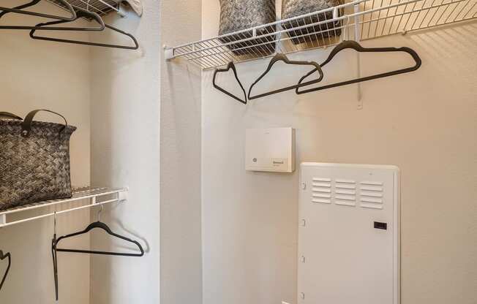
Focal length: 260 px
Of the basket handle at pixel column 30, row 120 and the shelf support bracket at pixel column 358, row 58, which one is farther from the camera? The shelf support bracket.
Is the black plastic hanger at pixel column 363, row 50 nearer to the point the photo was taken from than the wall-mounted control box at pixel column 270, row 150? Yes or no? Yes.
Q: distance between the point at column 466, row 13 and the wall-mounted control box at pixel column 270, row 150? 82.5 cm.
what depth is the point at column 377, row 47 at 99.7 cm.
Tell me the distance between the camera and the point at column 302, row 212. 110.7 cm.
How far back from the lens is the point at column 274, row 134? 114.4 cm.
Camera-to-point at column 466, row 13 range? 88.9 cm.
Please estimate how far the basket handle at pixel column 30, row 120 lies from the shelf support bracket at pixel column 358, row 58. 117.8 cm.
